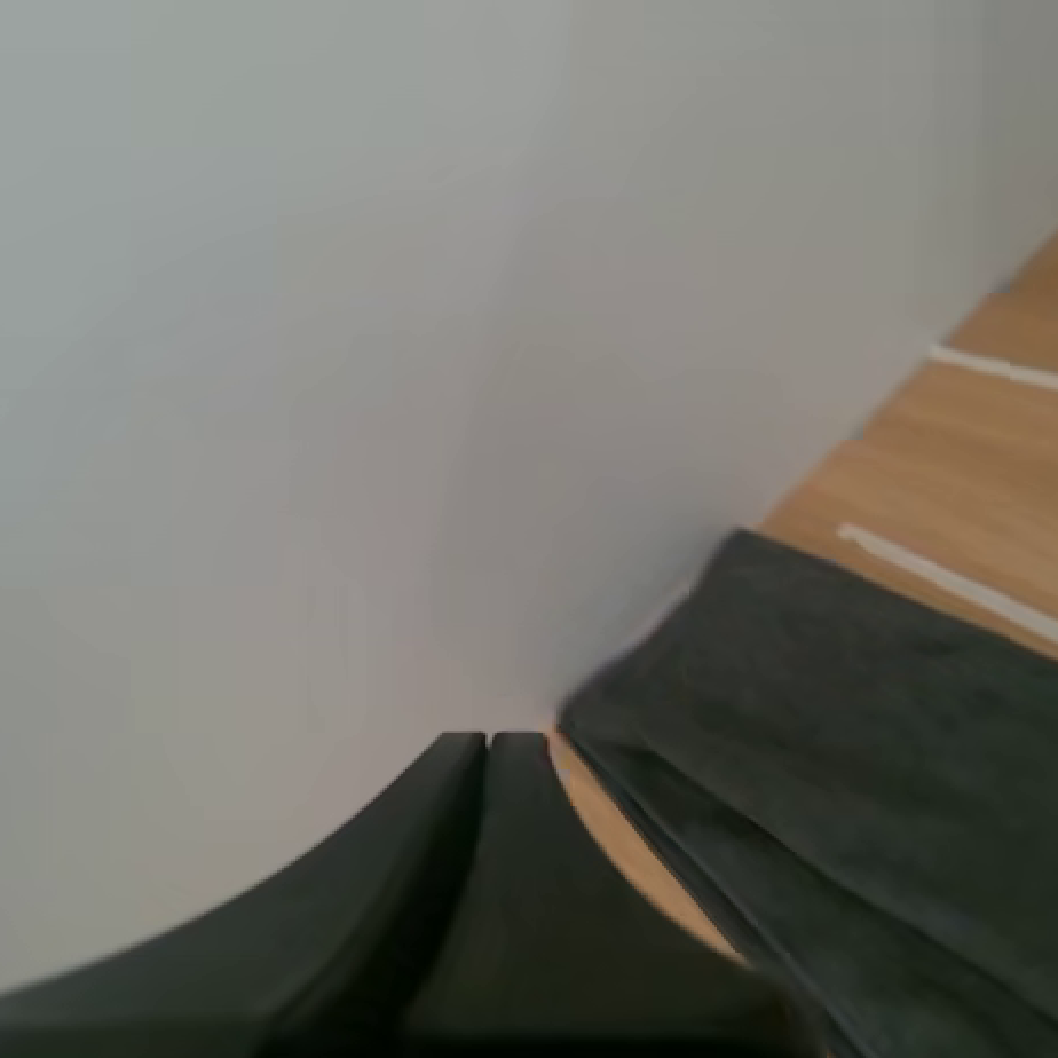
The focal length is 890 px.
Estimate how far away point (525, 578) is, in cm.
52.8
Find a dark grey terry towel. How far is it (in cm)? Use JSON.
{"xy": [1024, 875], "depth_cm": 37.9}
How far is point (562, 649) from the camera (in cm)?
56.6
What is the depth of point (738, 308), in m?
0.54
